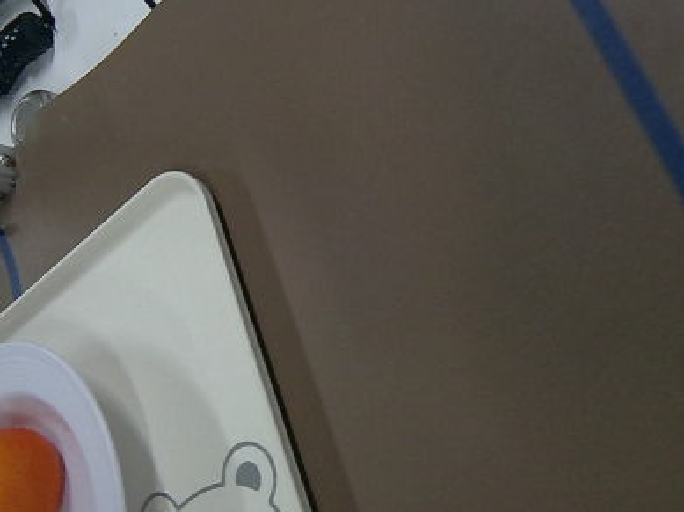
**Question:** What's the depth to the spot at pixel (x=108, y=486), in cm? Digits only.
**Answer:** 44

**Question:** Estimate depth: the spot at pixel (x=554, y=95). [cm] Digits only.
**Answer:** 33

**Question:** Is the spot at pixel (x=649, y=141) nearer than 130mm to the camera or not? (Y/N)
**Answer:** N

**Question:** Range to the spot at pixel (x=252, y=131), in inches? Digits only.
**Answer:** 17

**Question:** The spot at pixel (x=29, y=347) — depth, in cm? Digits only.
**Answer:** 48

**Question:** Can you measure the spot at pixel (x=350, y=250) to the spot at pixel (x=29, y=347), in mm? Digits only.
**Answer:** 222

